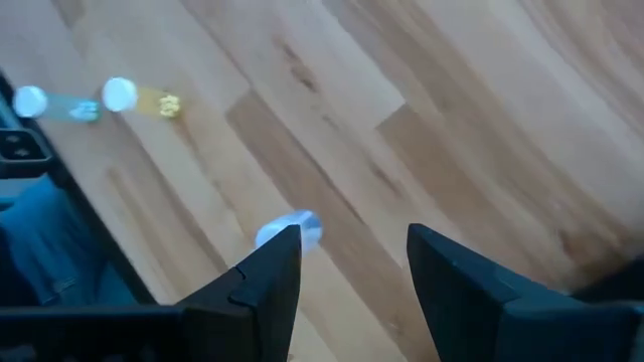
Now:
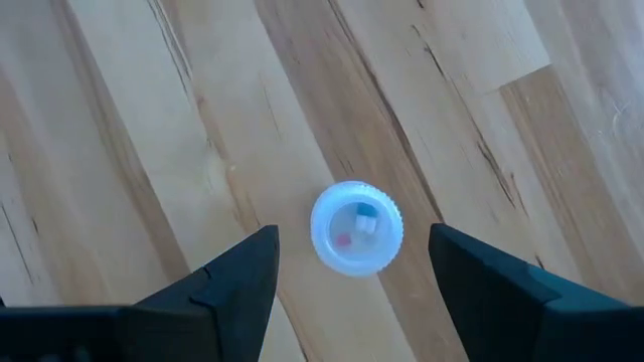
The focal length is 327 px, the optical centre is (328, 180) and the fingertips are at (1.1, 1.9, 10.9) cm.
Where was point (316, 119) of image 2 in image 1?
[276, 178]
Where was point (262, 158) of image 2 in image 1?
[252, 206]
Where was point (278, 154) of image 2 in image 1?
[260, 202]
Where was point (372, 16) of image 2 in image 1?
[289, 108]
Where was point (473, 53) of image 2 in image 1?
[353, 110]
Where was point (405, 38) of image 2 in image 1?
[309, 116]
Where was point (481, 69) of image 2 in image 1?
[361, 119]
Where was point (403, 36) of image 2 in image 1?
[308, 115]
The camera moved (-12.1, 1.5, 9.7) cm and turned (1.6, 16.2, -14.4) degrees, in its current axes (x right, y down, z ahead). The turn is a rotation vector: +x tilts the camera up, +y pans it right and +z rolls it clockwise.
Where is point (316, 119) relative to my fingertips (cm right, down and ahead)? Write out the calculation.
In image 1: (276, 178)
Lens distortion: small
With the camera's turn undone = (276, 178) rotated by (-1.6, -16.2, 14.4) degrees = (176, 161)
Shift in x = 176 − 316 = -140 px
Pixels from centre = 176 − 328 = -152 px
Depth = (focal length × move right − pixels from centre × move ahead) / shift = (327 × (-12.1) − (-152) × 9.7) / (-140) = (-3956.7 − (-1474.4)) / (-140) = -2482.3 / (-140) = 17.7 cm
Right of the camera = (x − centre x) × depth / focal length = (316 − 328) × 17.7 / 327 = -0.6 cm
Down from the camera = (y − centre y) × depth / focal length = (119 − 180) × 17.7 / 327 = -3.3 cm
Offset = (right, down, depth) − fingertips = (-0.6, -3.3, 17.7) − (1.1, 1.9, 10.9) = (-1.7, -5.2, 6.8) cm
Between the fingers? no
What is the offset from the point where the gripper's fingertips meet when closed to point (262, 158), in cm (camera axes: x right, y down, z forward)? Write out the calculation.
In image 1: (252, 206)
Lens distortion: small
With the camera's turn undone = (252, 206) rotated by (-1.6, -16.2, 14.4) degrees = (139, 184)
Shift in x = 139 − 262 = -123 px
Pixels from centre = 139 − 328 = -189 px
Depth = (focal length × move right − pixels from centre × move ahead) / shift = (327 × (-12.1) − (-189) × 9.7) / (-123) = (-3956.7 − (-1833.3)) / (-123) = -2123.4 / (-123) = 17.3 cm
Right of the camera = (x − centre x) × depth / focal length = (262 − 328) × 17.3 / 327 = -3.5 cm
Down from the camera = (y − centre y) × depth / focal length = (158 − 180) × 17.3 / 327 = -1.2 cm
Offset = (right, down, depth) − fingertips = (-3.5, -1.2, 17.3) − (1.1, 1.9, 10.9) = (-4.6, -3.1, 6.4) cm
Between the fingers? no
